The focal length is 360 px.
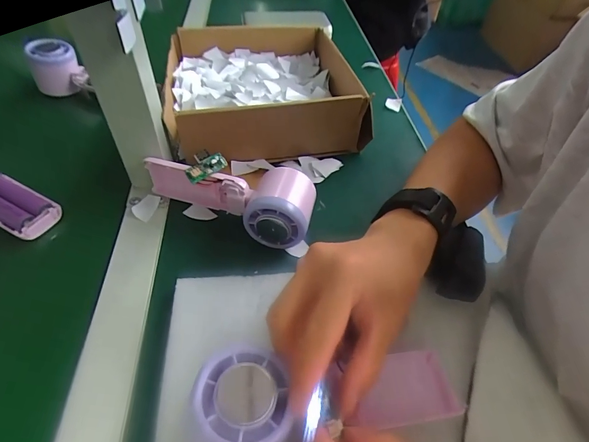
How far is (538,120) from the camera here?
28.6 cm

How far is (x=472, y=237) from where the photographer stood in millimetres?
306

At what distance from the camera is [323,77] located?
485mm

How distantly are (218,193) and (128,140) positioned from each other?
9.5 centimetres

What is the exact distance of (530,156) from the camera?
31.0cm

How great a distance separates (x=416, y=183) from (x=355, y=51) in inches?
19.22

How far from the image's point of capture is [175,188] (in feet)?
1.156

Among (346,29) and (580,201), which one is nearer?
(580,201)

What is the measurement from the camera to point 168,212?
0.354 metres

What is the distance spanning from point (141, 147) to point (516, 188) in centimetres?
35.6

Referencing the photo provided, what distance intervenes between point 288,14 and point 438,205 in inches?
17.77

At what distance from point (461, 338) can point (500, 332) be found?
0.032 m

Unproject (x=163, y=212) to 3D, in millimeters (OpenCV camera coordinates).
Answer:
(-129, -9, 352)

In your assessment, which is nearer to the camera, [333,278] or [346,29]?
[333,278]

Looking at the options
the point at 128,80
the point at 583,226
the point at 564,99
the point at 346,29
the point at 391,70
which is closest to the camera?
the point at 583,226

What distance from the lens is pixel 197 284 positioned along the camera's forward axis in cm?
28.8

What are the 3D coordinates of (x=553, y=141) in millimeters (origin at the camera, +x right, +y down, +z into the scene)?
(196, -60, 271)

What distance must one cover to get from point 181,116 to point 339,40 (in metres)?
0.412

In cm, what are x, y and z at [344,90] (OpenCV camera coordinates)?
(7.2, -18.7, 51.2)

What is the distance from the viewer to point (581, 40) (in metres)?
0.248

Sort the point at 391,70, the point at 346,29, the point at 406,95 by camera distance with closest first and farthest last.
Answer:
the point at 346,29 → the point at 391,70 → the point at 406,95

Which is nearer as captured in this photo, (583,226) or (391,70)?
(583,226)

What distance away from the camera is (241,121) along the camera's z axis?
36.1 cm
